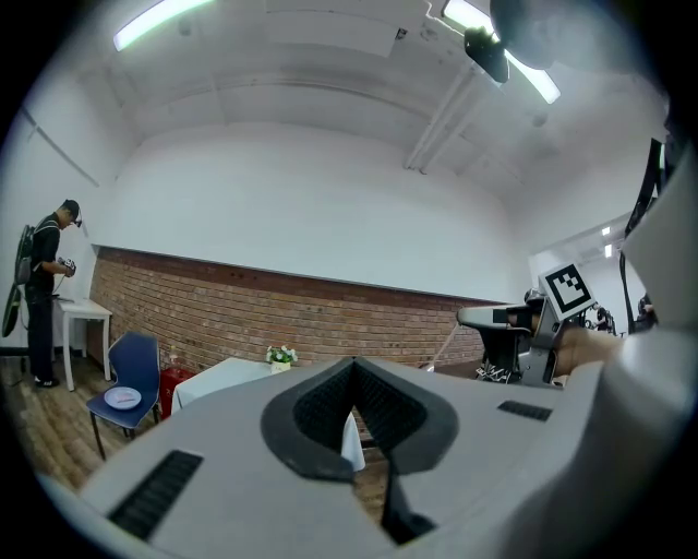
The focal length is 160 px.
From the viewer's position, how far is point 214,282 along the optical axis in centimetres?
108.7

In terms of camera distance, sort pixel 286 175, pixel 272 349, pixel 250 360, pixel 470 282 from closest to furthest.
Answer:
pixel 272 349, pixel 250 360, pixel 286 175, pixel 470 282

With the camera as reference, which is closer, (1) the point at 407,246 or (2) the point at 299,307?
(2) the point at 299,307

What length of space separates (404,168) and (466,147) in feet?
2.884

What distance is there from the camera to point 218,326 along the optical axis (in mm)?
1033

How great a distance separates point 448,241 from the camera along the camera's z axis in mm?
1437

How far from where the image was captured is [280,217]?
44.97 inches

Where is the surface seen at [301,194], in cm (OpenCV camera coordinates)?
(-37.0, -66.7, 121.0)

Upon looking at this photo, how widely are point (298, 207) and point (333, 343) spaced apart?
3.504 feet

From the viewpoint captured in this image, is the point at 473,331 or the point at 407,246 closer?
the point at 407,246

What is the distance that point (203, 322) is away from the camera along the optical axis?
1009 mm

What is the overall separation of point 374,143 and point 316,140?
0.631 m

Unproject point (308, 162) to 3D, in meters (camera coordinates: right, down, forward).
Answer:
(-0.359, -1.048, 1.284)

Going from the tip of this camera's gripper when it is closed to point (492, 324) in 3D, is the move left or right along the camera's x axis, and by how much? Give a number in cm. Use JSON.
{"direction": "right", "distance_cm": 18.5}

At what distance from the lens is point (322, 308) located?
4.006 feet

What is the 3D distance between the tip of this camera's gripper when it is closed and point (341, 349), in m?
1.187

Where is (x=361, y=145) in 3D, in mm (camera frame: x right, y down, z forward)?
(144, -1397, 1456)

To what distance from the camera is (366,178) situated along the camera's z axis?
53.95 inches

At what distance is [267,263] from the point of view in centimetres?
106.7

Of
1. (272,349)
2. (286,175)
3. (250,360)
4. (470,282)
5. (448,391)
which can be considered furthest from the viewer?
(470,282)

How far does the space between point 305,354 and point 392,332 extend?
2.302 ft

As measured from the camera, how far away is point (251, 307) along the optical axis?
111.7 cm

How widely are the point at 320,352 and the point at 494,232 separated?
96.77 inches

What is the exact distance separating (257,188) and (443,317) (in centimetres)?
200.0

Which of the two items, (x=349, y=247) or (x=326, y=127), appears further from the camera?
(x=326, y=127)

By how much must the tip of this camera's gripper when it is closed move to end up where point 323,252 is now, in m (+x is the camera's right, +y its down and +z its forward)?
(-0.183, -0.235, 1.048)

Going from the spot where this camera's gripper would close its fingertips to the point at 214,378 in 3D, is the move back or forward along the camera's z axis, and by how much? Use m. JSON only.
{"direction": "forward", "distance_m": 0.550}
